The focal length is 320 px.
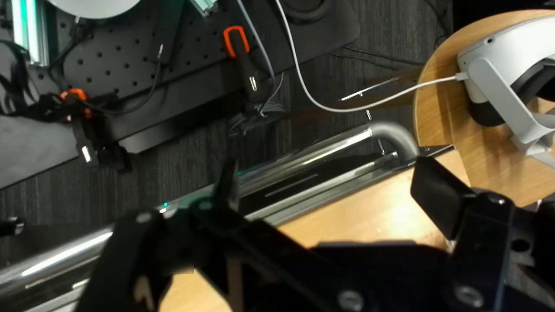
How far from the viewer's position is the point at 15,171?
413 millimetres

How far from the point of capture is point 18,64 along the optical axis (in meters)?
0.377

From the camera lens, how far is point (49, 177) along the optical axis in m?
1.157

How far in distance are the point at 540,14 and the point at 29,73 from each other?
0.746 metres

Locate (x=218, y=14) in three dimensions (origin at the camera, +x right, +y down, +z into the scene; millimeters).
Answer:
(-86, -205, 453)

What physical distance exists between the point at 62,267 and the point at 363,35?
1433 mm

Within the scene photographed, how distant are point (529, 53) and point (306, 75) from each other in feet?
3.229

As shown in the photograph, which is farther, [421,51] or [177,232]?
[421,51]

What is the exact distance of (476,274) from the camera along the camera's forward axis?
7.3 cm

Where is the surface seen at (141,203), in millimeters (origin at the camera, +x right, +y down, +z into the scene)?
(-520, 173, 1204)

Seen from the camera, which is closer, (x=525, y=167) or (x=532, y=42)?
(x=532, y=42)

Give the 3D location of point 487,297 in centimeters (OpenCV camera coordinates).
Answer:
(4.4, 3.0, 6.8)

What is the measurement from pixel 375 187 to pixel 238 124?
1.621 feet

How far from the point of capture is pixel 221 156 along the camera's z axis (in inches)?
49.16

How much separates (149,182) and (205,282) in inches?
39.08

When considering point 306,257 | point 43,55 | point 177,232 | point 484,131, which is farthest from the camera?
point 484,131

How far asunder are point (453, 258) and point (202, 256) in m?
0.080

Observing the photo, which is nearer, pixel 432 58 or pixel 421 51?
pixel 432 58

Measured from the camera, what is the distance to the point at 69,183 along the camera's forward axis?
116.7 cm

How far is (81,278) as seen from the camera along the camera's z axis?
0.321 metres

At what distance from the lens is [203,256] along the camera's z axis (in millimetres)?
115

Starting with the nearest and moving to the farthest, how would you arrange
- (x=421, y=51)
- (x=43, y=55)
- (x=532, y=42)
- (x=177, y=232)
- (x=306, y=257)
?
(x=306, y=257)
(x=177, y=232)
(x=43, y=55)
(x=532, y=42)
(x=421, y=51)

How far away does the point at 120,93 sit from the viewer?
0.425m
